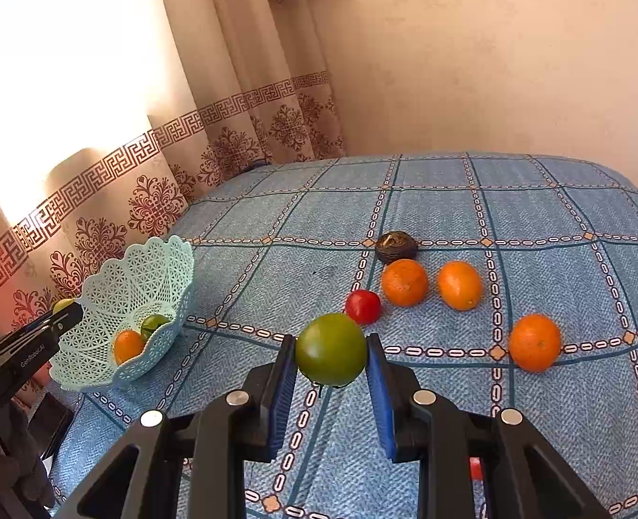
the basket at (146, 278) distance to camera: 0.329 metres
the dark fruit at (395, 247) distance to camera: 0.265 metres
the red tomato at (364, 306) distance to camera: 0.220 metres
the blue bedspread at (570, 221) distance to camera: 0.235 metres
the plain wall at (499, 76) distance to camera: 0.724 metres
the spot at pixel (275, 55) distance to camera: 0.656 metres
